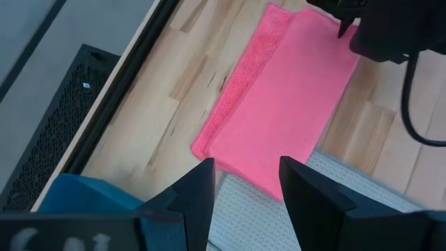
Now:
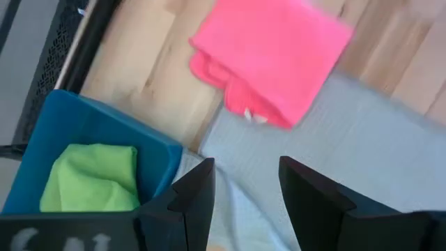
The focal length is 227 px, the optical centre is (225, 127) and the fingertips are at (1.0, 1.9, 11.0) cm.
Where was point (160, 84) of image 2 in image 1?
[162, 161]
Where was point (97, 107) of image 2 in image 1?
[98, 188]
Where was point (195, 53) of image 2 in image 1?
[196, 136]
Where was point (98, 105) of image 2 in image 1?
[99, 186]
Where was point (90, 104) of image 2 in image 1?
[91, 187]
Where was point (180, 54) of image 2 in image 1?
[183, 134]
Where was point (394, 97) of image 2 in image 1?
[375, 177]
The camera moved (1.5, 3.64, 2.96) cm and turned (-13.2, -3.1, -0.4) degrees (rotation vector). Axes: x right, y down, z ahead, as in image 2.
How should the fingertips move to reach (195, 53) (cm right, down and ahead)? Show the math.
Match in image 1: (196, 136)
Lens distortion: small
Corrected for the turn = (196, 136) rotated by (13.2, 3.1, 0.4) degrees = (208, 83)
Disparity in y = 83 - 53 = 30 px
Pixels from centre = 83 - 127 = -44 px
Depth = (focal length × move down - pixels from centre × move ahead) / disparity = (227 × 3.64 - (-44) × 2.96) / 30 = (826.28 - (-130.24)) / 30 = 956.52 / 30 = 31.9 cm
Right of the camera ≈ -4.2 cm
Down from the camera ≈ -10.6 cm
From the fingertips = (right, down, depth) - fingertips = (-4.2, -10.6, 31.9) - (1.0, 1.9, 11.0) = (-5.2, -12.5, 20.9) cm
Between the fingers? no
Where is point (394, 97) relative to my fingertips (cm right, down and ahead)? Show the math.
Match in image 1: (375, 177)
Lens distortion: small
Corrected for the turn = (375, 177) rotated by (13.2, 3.1, 0.4) degrees = (389, 126)
Disparity in y = 126 - 97 = 29 px
Pixels from centre = 126 - 127 = -1 px
Depth = (focal length × move down - pixels from centre × move ahead) / disparity = (227 × 3.64 - (-1) × 2.96) / 29 = (826.28 - (-2.96)) / 29 = 829.24 / 29 = 28.6 cm
Right of the camera ≈ 21.7 cm
Down from the camera ≈ -3.9 cm
From the fingertips = (right, down, depth) - fingertips = (21.7, -3.9, 28.6) - (1.0, 1.9, 11.0) = (20.7, -5.8, 17.6) cm
Between the fingers? no
